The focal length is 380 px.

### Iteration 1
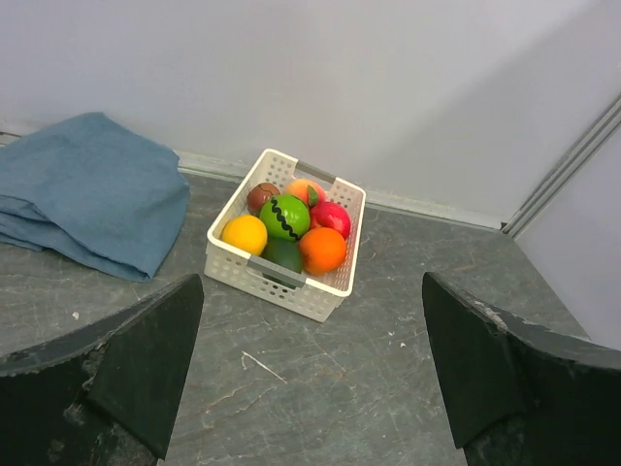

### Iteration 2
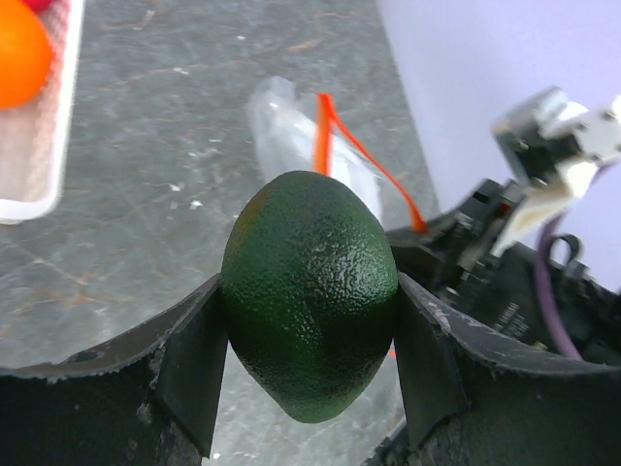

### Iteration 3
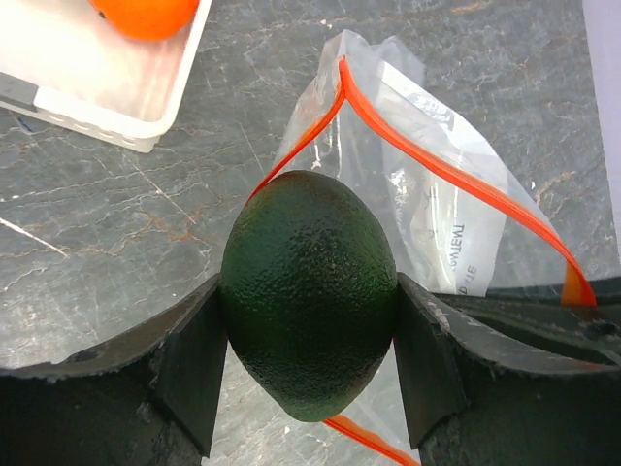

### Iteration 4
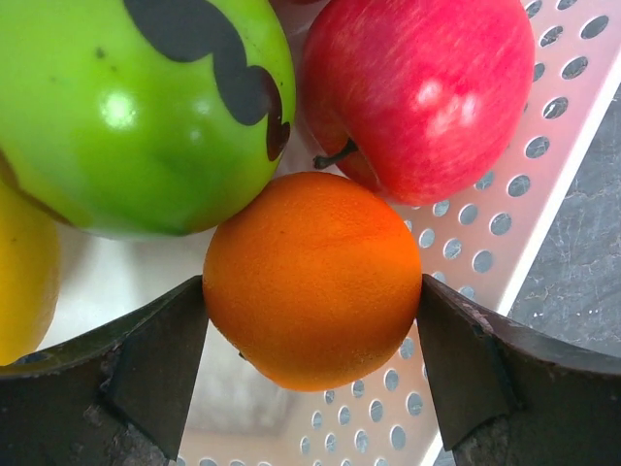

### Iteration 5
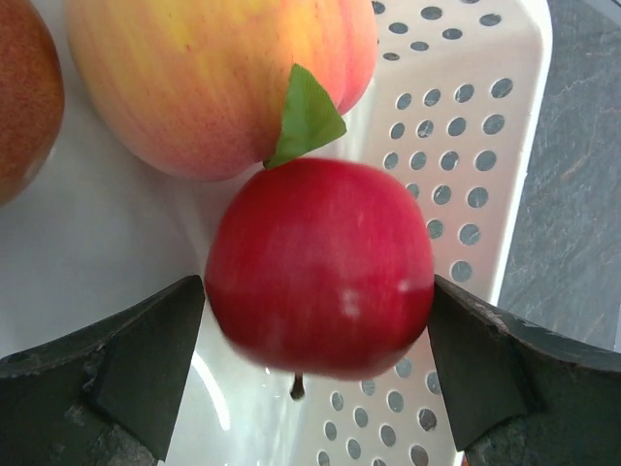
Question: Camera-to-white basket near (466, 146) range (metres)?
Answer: 0.155 metres.

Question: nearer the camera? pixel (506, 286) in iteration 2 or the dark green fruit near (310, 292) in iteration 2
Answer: The dark green fruit near (310, 292) in iteration 2.

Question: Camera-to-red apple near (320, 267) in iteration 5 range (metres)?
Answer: 0.101 metres.

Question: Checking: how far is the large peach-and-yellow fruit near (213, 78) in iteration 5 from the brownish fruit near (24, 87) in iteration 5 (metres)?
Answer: 0.041 metres.

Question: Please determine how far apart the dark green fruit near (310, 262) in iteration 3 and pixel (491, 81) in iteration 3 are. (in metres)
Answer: 0.470 metres.

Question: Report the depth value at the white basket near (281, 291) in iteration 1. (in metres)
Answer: 0.535 metres.

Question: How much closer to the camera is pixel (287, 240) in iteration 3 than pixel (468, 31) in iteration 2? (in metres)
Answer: 0.556 metres.

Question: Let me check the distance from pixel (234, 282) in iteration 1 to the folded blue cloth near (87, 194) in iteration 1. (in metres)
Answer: 0.240 metres.

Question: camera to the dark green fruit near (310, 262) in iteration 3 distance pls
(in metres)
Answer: 0.104 metres.

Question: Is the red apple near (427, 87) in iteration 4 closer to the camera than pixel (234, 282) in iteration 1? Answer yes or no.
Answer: Yes.

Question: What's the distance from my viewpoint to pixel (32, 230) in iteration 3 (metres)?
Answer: 0.250 metres.

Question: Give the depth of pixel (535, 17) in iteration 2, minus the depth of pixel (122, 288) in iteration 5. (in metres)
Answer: 0.462 metres.

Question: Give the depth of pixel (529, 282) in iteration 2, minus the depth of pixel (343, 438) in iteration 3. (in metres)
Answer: -0.133 metres.

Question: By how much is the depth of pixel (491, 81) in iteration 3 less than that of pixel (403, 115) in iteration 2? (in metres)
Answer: 0.231 metres.

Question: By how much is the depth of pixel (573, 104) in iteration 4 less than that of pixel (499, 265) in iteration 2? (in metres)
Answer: 0.088 metres.

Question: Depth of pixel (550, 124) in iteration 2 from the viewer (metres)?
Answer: 0.160 metres.

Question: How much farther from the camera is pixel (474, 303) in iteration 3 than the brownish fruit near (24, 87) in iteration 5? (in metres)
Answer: 0.079 metres.

